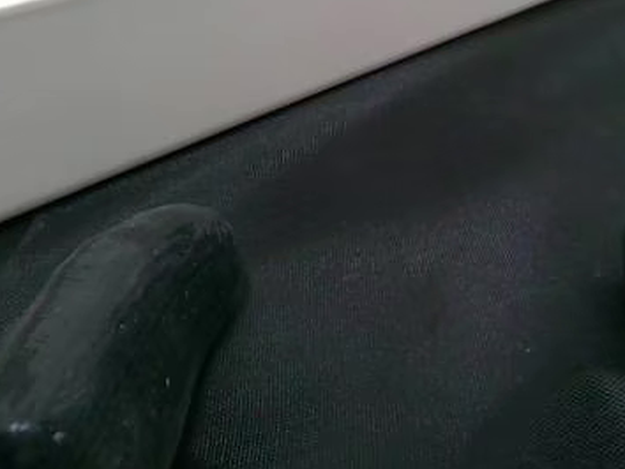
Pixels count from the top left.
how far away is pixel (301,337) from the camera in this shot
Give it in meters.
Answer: 0.102 m.
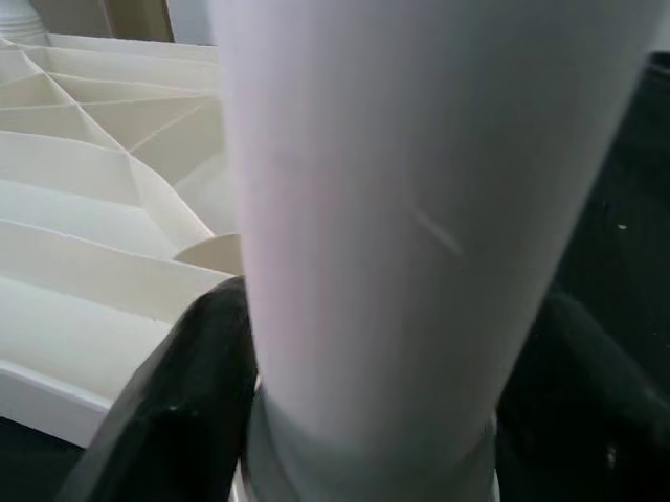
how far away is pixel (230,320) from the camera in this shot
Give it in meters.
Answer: 0.067 m.
